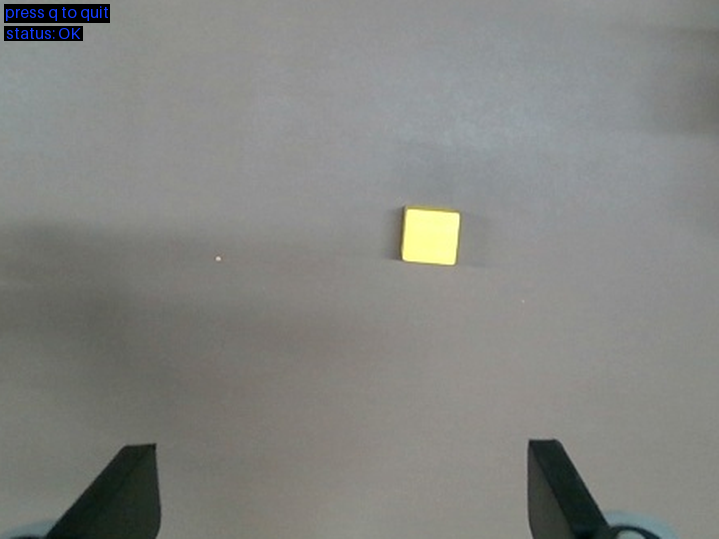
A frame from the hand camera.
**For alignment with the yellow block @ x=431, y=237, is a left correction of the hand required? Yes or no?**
no

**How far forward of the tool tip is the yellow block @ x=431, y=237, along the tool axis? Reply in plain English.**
That'd be 42.5 cm.

